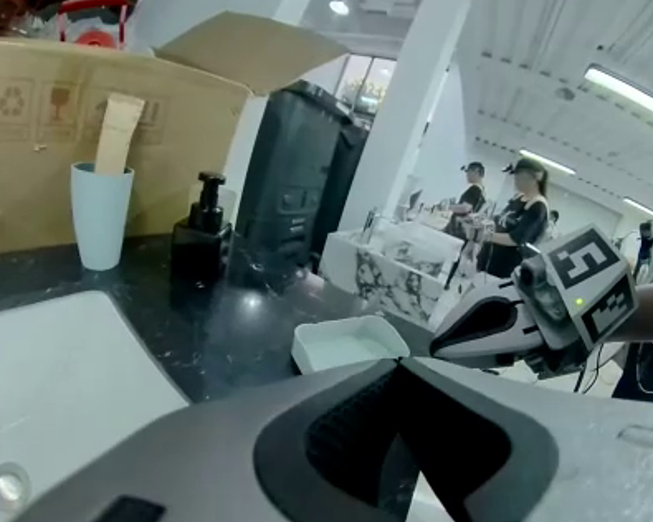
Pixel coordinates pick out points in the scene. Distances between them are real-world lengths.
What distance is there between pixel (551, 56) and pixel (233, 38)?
112.3in.
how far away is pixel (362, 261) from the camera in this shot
34.4in.
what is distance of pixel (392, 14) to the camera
89.8in.
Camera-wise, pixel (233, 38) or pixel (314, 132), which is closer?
Pixel (233, 38).
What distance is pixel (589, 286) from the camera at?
4.9in.
